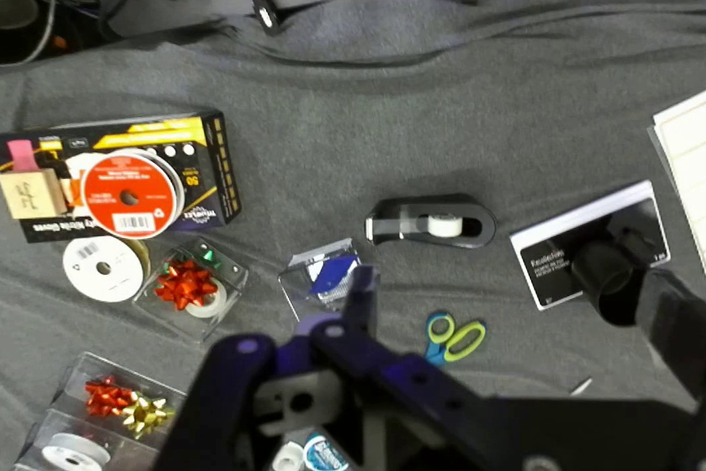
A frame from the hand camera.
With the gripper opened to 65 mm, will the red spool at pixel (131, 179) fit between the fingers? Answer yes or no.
No
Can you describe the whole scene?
Craft and gift-wrapping items are spread out on a dark grey cloth, including ribbon spools, shiny bows in clear containers, a tape dispenser and scissors. A black and yellow box lies on the left and a black and white pack on the right. Dark parts of the gripper cover much of the lower part of the view.
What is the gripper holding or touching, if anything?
A black cylindrical object, it appears
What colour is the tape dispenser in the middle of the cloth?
The tape dispenser is black.
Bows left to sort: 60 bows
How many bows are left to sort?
There are 60 bows left to sort.
